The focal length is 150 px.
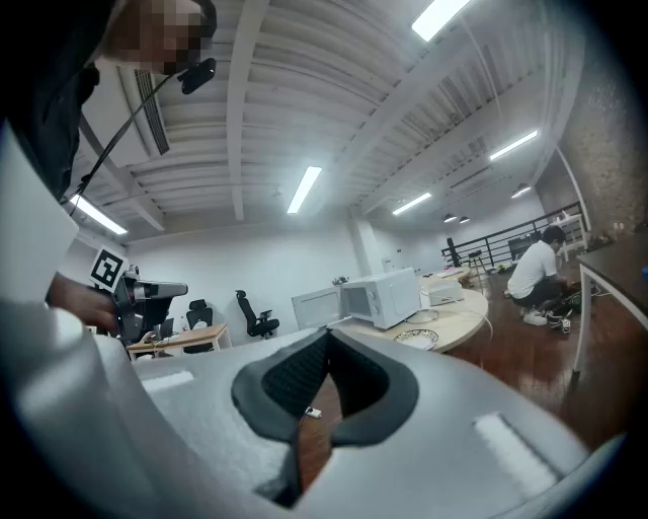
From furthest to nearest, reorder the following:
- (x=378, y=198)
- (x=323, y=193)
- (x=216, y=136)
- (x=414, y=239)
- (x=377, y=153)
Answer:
1. (x=414, y=239)
2. (x=378, y=198)
3. (x=323, y=193)
4. (x=377, y=153)
5. (x=216, y=136)

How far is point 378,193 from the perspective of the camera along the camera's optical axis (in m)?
3.559

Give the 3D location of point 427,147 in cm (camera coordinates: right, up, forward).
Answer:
(188.0, 202.1, 223.0)

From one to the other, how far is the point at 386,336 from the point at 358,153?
2.205 metres

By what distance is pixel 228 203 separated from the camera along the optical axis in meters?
2.651

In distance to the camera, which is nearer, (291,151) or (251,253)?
(291,151)

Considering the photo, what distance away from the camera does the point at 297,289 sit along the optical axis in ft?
10.808

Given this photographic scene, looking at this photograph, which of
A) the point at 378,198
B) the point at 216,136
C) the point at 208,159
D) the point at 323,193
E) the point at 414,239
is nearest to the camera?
the point at 216,136

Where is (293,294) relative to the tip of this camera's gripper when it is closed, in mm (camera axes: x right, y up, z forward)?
(-738, -798, 3126)

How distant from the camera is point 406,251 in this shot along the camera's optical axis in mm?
4901

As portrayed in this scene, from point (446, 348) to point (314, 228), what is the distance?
3.604 m

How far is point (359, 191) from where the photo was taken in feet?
11.655

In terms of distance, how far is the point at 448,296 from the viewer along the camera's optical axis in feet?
2.323

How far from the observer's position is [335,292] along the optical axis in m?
1.031

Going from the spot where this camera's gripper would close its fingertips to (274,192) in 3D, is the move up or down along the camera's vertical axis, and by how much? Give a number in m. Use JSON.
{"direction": "up", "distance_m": 0.945}

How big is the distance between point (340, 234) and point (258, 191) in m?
2.302

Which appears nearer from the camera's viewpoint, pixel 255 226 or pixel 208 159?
pixel 208 159

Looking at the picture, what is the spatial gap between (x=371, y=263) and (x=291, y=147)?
3.208m

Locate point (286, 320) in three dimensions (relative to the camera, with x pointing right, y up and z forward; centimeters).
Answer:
(-87.6, -138.7, 304.5)

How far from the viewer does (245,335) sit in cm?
262.4

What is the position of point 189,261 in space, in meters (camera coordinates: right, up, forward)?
(-2.727, -0.115, 2.448)

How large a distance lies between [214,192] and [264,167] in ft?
3.396

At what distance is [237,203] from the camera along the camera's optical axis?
2329mm

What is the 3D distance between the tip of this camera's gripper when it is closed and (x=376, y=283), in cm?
60.6

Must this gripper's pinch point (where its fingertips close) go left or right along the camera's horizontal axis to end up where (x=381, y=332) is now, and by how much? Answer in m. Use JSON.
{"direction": "right", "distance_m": 0.266}

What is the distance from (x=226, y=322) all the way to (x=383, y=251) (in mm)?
4364

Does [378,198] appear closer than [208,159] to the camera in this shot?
No
